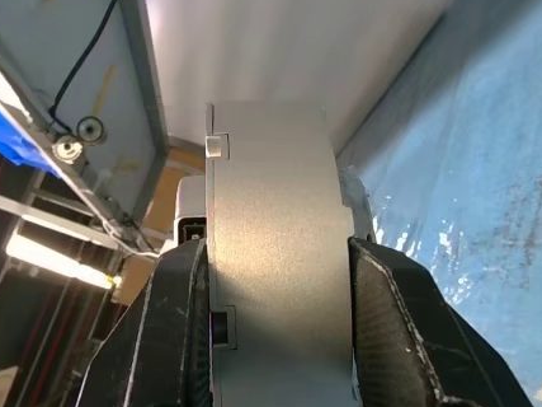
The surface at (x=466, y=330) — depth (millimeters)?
71 millimeters

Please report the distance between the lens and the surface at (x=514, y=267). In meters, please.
0.298 meters

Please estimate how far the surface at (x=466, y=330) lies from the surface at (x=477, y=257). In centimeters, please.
29.0 centimeters

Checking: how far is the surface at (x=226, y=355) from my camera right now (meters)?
0.089 meters

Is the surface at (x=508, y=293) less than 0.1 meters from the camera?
No

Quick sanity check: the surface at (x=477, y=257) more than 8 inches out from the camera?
Yes

